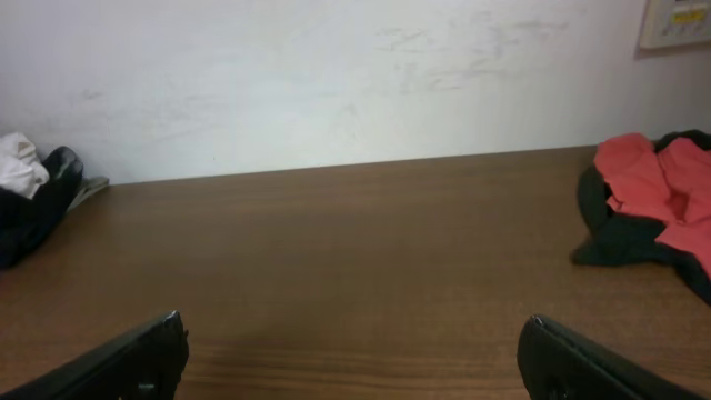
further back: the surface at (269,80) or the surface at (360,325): the surface at (269,80)
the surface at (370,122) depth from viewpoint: 60.1 centimetres
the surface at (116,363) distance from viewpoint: 6.7 centimetres
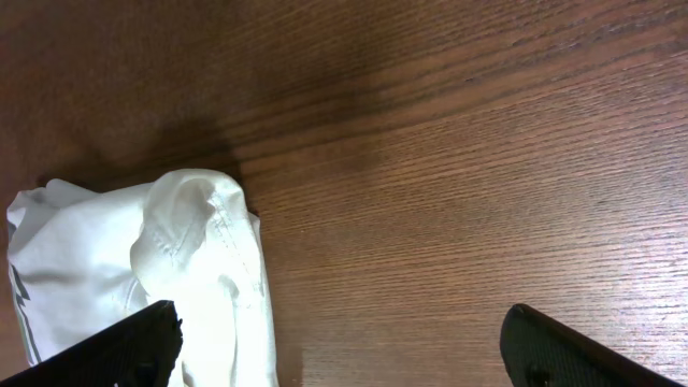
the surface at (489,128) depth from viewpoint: 15.6 centimetres
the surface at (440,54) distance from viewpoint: 15.6 centimetres
